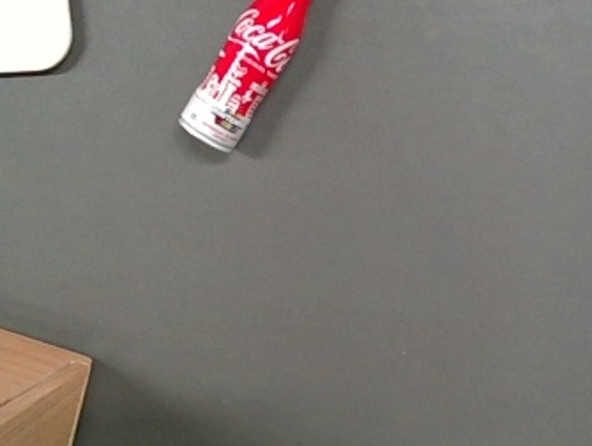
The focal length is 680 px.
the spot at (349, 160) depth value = 62.0 cm.
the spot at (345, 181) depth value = 62.3 cm.
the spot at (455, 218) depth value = 61.2 cm.
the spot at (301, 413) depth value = 65.2 cm.
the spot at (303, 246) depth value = 63.4 cm.
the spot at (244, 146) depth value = 63.2 cm.
